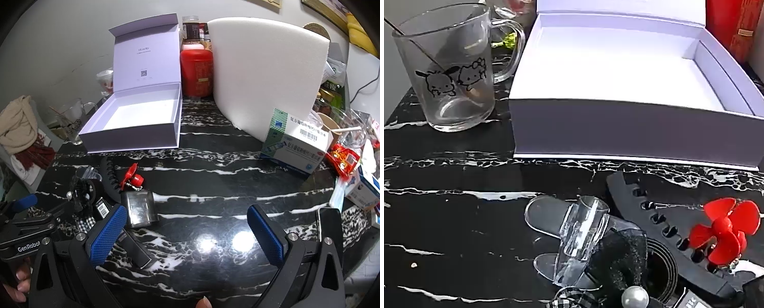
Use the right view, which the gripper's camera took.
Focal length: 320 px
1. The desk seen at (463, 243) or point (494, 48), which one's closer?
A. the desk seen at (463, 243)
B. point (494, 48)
A
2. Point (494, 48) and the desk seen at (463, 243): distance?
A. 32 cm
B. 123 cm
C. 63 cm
A
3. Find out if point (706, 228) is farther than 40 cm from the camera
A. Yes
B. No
B
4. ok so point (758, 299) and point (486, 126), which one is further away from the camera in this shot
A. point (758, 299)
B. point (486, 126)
B
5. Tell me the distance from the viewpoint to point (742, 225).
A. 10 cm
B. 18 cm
B
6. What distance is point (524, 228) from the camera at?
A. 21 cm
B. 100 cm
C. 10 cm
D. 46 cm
A
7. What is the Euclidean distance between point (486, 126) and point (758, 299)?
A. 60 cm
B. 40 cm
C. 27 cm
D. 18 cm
C
